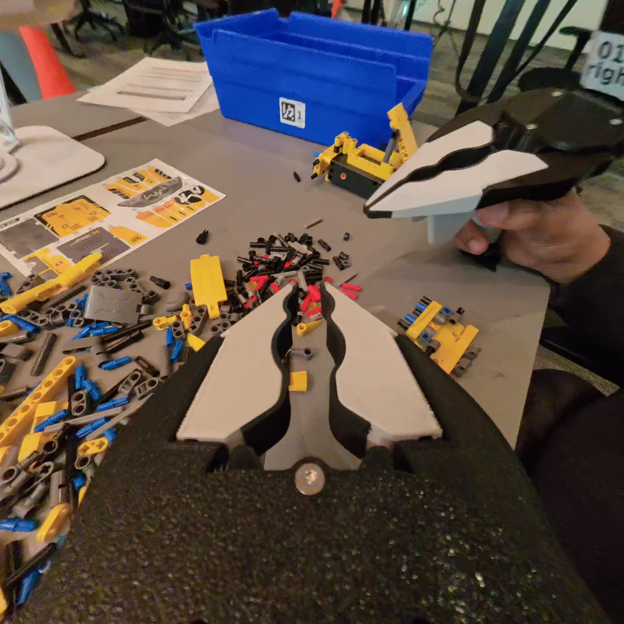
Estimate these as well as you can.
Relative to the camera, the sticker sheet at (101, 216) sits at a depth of 27.2 centimeters.
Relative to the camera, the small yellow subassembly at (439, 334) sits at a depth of 20.5 centimeters.
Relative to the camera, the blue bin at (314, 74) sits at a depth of 32.6 centimeters.
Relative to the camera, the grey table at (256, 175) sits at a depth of 33.7 centimeters.
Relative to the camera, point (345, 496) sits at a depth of 4.9 centimeters.
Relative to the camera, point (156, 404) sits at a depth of 7.1 centimeters.
